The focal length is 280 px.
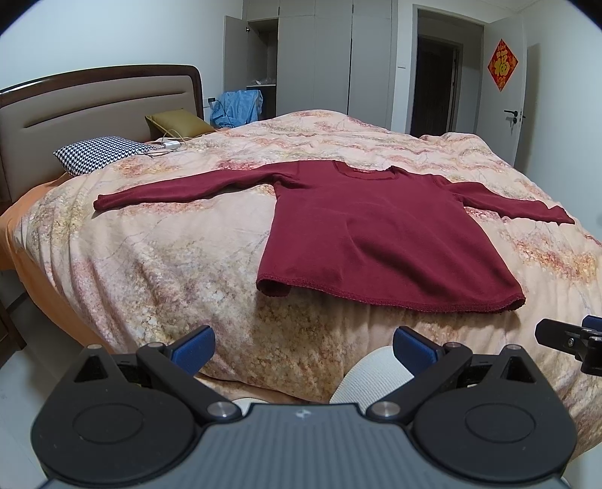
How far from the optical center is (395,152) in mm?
1037

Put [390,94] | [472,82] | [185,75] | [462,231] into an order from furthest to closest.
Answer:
[472,82] → [390,94] → [185,75] → [462,231]

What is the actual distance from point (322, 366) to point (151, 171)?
2.256 ft

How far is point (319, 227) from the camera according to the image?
380 millimetres

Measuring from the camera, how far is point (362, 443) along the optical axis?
0.160 feet

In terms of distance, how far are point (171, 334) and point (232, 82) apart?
315.1cm

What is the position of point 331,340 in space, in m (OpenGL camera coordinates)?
(0.027, -0.089, -0.304)

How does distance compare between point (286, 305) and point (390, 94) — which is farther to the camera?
point (390, 94)

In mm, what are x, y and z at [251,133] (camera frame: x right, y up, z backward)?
(-273, 624, -1253)

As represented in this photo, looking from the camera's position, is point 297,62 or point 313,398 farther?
point 297,62

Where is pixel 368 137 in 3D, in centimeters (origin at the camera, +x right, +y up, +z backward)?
(32.4, 65.1, -134.9)

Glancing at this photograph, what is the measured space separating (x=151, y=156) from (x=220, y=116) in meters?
2.048

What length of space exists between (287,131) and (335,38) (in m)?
2.017

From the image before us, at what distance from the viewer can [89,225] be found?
0.419 metres

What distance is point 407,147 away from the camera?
3.925 feet

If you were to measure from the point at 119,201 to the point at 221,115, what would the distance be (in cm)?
245.7

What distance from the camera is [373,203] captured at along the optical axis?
1.545 ft

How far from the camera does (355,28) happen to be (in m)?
2.170

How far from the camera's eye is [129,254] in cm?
37.0

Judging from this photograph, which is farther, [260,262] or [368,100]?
[368,100]

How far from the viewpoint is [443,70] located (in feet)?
10.729

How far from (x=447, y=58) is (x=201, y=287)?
4.872 metres

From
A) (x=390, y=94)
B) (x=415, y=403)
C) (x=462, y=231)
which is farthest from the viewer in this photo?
(x=390, y=94)
